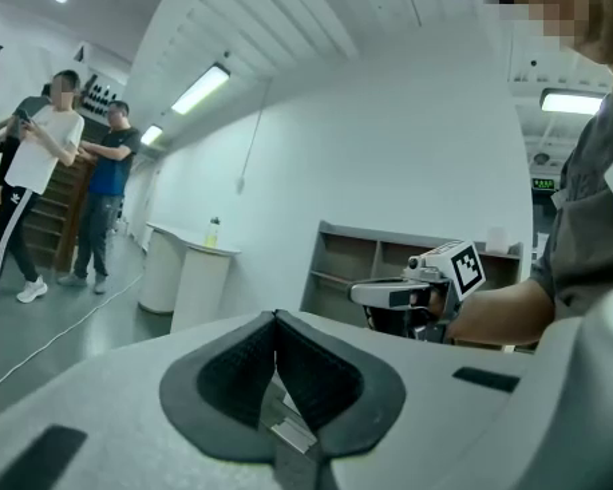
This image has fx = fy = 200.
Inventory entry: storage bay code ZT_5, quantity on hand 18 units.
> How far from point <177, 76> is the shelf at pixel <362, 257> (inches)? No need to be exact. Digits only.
114
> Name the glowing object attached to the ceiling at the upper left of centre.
A long fluorescent light
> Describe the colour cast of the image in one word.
Greenish
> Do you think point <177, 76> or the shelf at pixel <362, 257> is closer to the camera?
shelf at pixel <362, 257>
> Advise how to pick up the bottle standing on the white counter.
Grip its body gently, keeping it upright.
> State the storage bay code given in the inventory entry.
The storage bay code is ZT_5.
